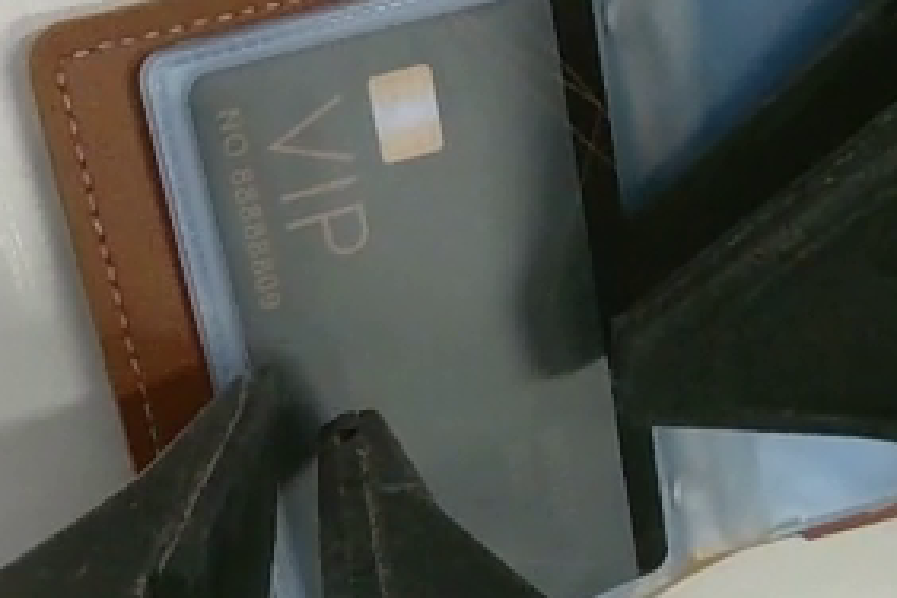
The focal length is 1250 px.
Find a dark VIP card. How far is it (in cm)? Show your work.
Pixel: (405, 173)
Edge pixels: (249, 353), (597, 290)
Size in pixels = sqrt((597 - 249)**2 + (353 - 290)**2) = 354 px
Real size ~ 4.7 cm
Depth = focal length * real size / size in pixels = 1250 * 4.7 / 354 = 16.6 cm
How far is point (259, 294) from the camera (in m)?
0.150
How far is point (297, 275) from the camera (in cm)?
15.0
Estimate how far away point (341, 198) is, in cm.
15.0
